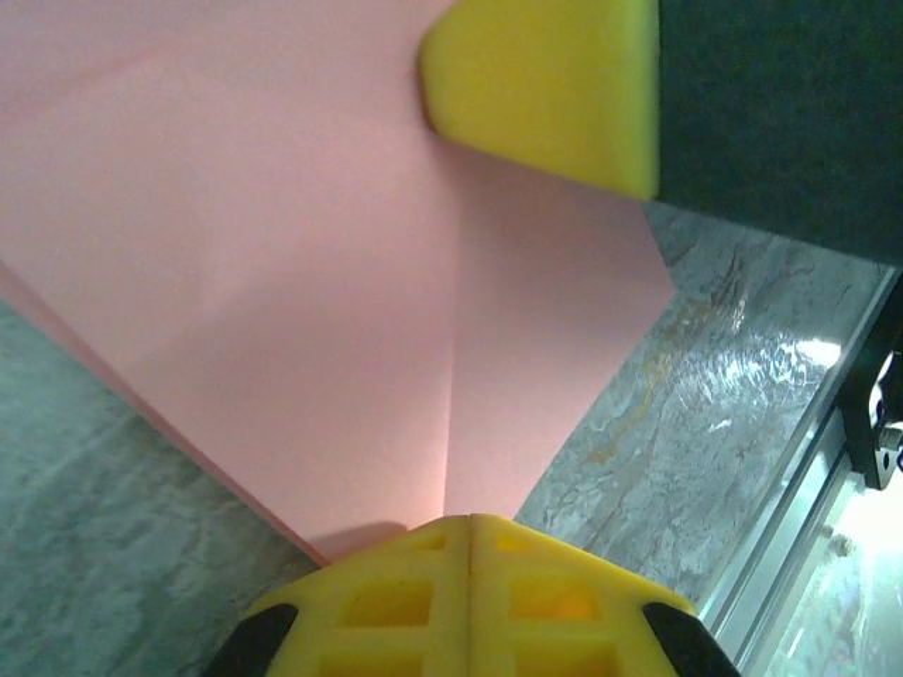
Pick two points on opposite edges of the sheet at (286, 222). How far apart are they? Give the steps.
Real size ≈ 6.2 cm
Edges: (134, 403), (414, 71)
Size in the image = √((414 − 134)² + (403 − 71)²) = 434 px
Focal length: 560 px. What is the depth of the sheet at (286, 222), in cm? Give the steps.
Distance = focal length × real size ÷ size in the image = 560 × 6.2 ÷ 434 = 8.0 cm
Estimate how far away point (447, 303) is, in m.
0.097
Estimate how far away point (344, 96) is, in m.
0.079
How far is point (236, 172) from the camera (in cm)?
7.2
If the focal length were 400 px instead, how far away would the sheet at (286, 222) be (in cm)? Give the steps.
Distance = focal length × real size ÷ size in the image = 400 × 6.2 ÷ 434 = 5.7 cm
